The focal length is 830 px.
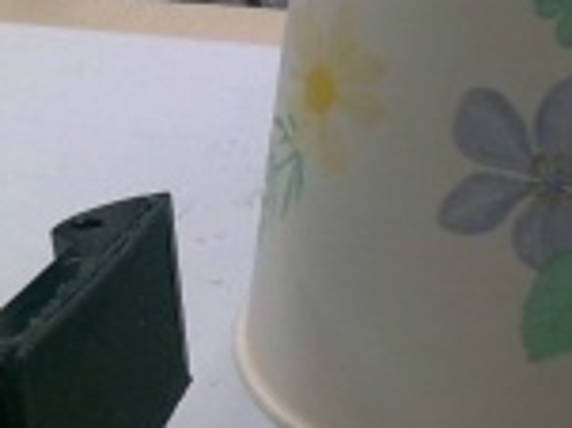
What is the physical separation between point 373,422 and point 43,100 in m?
0.38

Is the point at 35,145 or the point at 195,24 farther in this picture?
the point at 195,24

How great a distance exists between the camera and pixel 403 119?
0.288ft

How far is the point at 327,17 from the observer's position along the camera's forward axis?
9.1 centimetres

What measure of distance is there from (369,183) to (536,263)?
2.1 centimetres

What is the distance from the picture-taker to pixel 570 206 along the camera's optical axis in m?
0.09

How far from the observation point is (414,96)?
8.6cm

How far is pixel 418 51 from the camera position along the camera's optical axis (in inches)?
3.33

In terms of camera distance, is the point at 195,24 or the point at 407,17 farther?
the point at 195,24

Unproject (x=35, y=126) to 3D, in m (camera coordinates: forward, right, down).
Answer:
(0.421, -0.118, -0.042)

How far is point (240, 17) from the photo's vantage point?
1.912 feet

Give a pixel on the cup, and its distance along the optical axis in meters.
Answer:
(490, 138), 0.085 meters

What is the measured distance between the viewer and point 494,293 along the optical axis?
3.55 inches

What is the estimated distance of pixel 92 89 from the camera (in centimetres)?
45.6

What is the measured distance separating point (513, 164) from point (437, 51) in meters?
0.01

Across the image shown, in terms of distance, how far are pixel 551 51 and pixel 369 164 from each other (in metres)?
0.02

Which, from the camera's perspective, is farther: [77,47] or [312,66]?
[77,47]

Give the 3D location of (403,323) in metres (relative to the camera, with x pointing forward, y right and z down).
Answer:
(0.095, 0.014, 0.013)
